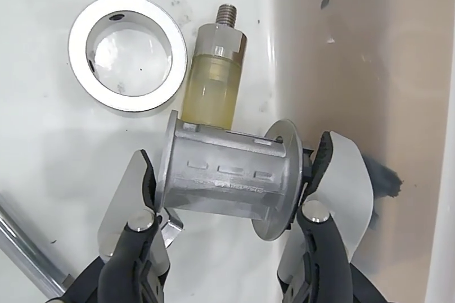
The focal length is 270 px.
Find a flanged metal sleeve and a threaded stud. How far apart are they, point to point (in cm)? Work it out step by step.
Flanged metal sleeve: pixel (230, 195), depth ≈ 10.7 cm
Threaded stud: pixel (212, 82), depth ≈ 12.1 cm
Difference across the image ≈ 4.8 cm
Depth difference = 12.1 − 10.7 = 1.4 cm
Straight-line distance = √(difference across the image² + depth difference²) = √(4.8² + 1.4²) = 5.0 cm
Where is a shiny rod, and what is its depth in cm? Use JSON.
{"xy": [13, 236], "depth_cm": 11.9}
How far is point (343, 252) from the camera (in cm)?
7.8
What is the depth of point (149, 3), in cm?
11.8
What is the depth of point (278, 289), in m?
0.178
